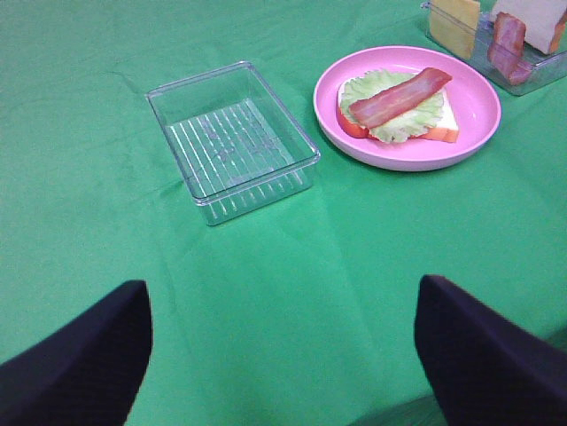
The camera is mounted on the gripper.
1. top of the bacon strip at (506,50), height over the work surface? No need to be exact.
It reaches 9 cm.
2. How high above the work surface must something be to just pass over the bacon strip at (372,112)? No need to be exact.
It reaches 4 cm.
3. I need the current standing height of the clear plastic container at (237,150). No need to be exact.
It stands 5 cm high.
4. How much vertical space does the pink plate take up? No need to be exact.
Its top is 3 cm up.
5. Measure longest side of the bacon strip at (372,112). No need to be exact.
Probably 12 cm.
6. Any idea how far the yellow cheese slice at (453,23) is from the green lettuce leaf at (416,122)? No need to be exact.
Estimated: 19 cm.
